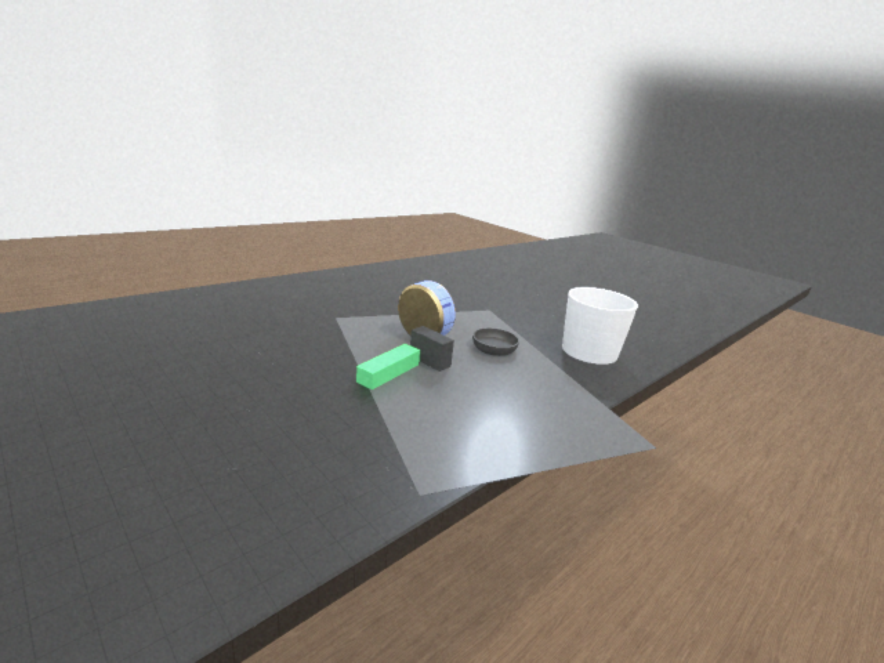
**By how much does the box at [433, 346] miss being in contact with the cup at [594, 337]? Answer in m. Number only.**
0.187

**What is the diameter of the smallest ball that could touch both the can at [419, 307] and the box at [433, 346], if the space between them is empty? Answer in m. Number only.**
0.020

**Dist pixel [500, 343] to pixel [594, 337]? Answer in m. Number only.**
0.133

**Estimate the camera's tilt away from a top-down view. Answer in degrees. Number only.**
66

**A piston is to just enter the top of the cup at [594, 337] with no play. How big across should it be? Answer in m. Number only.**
0.090

